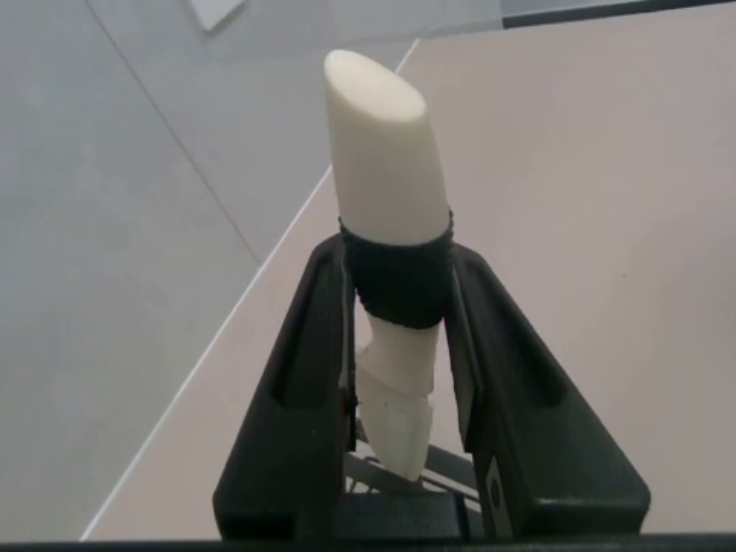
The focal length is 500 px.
What's the spatial distance between the spot at (358, 121) and the spot at (129, 161)? In m, please.
about 0.478 meters

which is deeper the spot at (358, 121) or the spot at (117, 396)
the spot at (117, 396)

Relative to the camera, is the spot at (146, 348) farther off than the spot at (37, 243)?
yes

How much distance separates the camera from the spot at (503, 417)? In m, please.
about 0.070 meters

